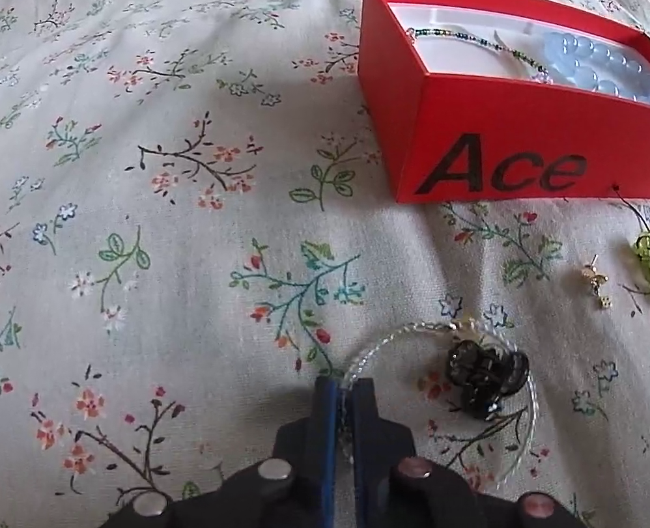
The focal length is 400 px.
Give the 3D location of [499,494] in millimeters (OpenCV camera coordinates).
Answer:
(52, 69, 97)

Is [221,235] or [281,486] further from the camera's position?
[221,235]

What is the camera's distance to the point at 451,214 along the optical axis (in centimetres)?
14.9

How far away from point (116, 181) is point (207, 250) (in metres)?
0.055

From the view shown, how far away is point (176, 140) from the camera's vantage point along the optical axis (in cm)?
16.3

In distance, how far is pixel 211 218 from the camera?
0.479 ft

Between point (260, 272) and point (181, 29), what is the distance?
0.199m

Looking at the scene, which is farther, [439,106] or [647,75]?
[647,75]

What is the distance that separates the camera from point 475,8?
0.157m

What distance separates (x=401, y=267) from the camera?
0.139 meters

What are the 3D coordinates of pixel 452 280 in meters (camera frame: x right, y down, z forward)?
(0.045, 0.006, 0.137)

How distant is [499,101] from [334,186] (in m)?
0.072

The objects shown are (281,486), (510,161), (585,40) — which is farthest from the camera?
(585,40)

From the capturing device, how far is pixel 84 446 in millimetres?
103

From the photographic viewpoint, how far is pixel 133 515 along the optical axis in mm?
59

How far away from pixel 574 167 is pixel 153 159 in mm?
172

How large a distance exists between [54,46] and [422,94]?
0.317 metres

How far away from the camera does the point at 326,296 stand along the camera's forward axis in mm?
133

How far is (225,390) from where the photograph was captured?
0.117 metres

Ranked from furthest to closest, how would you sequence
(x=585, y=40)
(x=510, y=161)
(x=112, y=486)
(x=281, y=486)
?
(x=585, y=40) > (x=510, y=161) > (x=112, y=486) > (x=281, y=486)

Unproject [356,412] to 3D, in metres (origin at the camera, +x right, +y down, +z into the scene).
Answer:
(0.008, 0.039, 0.099)

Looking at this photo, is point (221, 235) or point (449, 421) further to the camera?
point (221, 235)

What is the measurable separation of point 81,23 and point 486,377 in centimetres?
41.3
